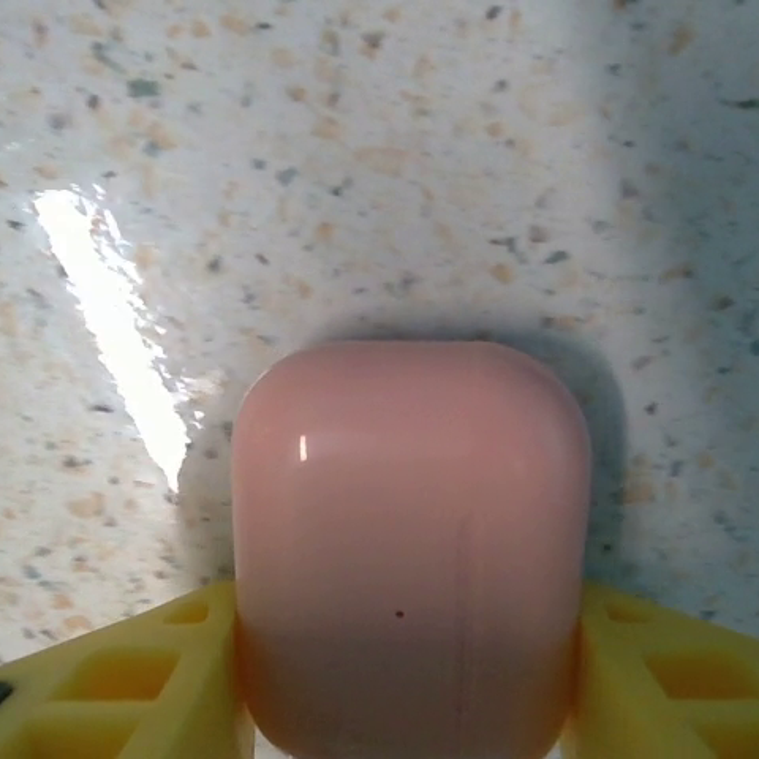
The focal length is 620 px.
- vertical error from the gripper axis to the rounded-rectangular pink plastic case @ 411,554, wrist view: up: 23 millimetres
